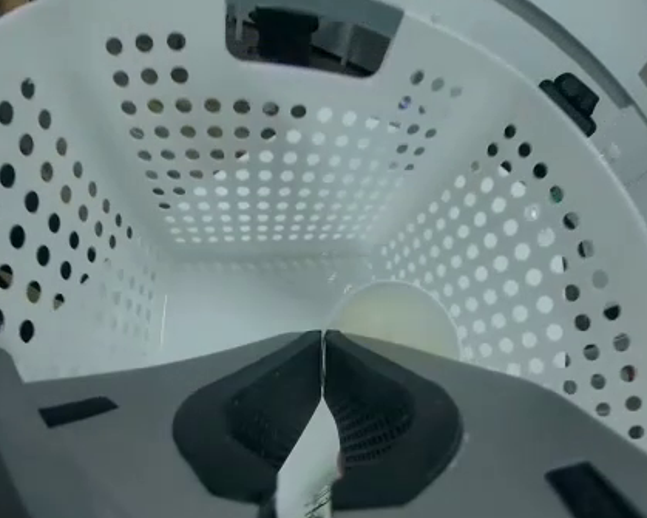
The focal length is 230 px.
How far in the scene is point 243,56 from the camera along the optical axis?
179.0 cm

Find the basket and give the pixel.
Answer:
[30,181]

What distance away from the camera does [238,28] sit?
1860mm

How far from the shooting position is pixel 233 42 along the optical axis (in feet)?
6.186

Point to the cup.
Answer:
[394,316]

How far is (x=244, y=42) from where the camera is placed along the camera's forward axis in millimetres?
1925

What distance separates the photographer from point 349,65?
213.1 cm
